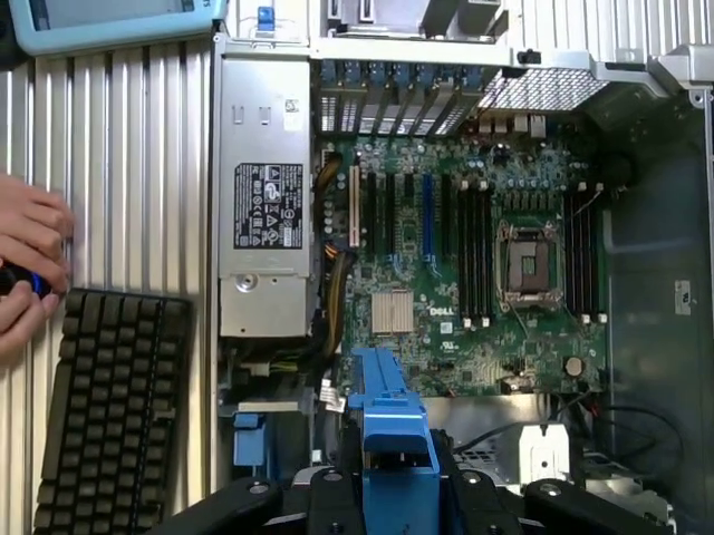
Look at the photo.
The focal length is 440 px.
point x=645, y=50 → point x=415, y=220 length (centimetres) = 36.9
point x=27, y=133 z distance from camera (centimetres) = 47.9
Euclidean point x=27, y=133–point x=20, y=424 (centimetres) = 31.7
